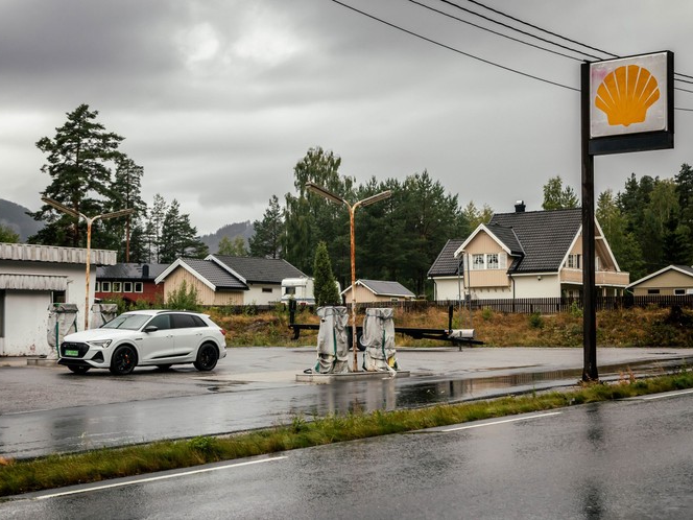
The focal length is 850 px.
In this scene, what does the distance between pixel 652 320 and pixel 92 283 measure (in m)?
26.7

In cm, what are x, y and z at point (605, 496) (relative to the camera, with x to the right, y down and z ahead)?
(202, 184, 671)

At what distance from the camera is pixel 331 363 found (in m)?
21.4

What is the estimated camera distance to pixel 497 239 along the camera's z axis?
6460cm

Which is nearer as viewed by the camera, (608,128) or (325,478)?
(325,478)

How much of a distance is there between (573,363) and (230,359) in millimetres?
11662

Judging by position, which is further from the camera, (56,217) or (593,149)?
(56,217)

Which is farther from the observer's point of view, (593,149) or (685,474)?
(593,149)

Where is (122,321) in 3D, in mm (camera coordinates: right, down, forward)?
(-6282, 1714, 23766)

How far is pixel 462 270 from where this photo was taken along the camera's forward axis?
67.5 metres

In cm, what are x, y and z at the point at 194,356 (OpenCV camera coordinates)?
(-431, 274, 2410)

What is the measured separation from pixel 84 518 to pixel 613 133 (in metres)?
14.0

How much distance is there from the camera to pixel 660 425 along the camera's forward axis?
10.9m

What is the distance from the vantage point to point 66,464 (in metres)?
8.78

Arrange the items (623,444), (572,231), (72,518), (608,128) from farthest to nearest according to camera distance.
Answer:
1. (572,231)
2. (608,128)
3. (623,444)
4. (72,518)

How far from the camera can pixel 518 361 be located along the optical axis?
2751cm

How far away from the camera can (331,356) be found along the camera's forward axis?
70.2 feet

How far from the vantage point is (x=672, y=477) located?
743 cm

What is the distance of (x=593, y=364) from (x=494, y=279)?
159 feet

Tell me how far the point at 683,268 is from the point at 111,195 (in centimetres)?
5120

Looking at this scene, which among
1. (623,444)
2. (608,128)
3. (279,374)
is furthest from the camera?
(279,374)

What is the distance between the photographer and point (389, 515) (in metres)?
6.21

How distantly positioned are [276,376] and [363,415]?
10033 mm
